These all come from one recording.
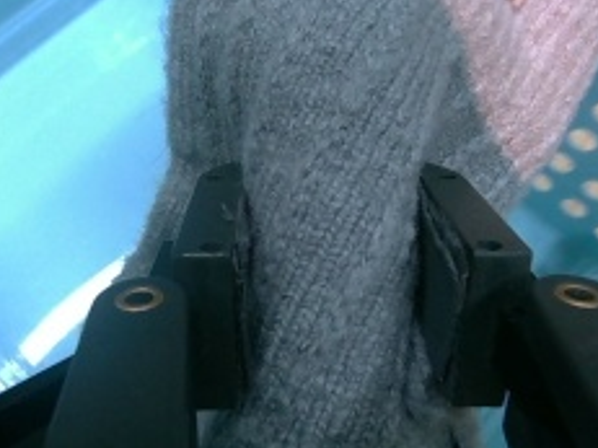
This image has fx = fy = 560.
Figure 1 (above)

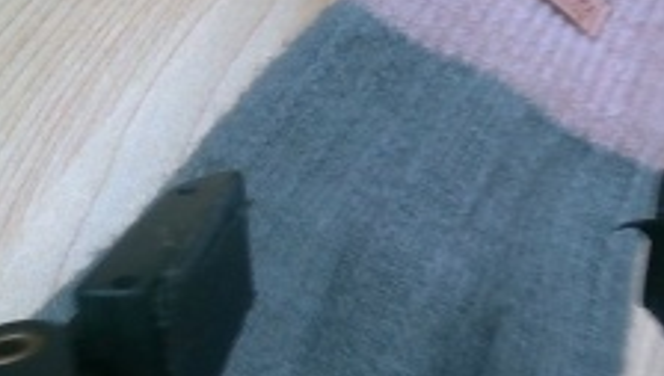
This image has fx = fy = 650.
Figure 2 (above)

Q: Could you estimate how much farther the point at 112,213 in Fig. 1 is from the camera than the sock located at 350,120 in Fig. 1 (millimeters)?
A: 142
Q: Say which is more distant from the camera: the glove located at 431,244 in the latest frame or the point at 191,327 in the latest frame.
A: glove located at 431,244 in the latest frame
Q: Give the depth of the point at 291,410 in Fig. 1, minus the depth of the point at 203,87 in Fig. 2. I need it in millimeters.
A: -92
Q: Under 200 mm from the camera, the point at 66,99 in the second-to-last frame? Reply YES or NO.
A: NO
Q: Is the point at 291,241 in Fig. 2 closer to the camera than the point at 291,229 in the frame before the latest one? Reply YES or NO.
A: NO
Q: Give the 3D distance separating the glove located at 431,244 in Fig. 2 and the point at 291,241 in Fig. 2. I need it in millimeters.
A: 30
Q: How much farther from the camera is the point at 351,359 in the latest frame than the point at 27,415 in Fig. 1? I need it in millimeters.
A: 66
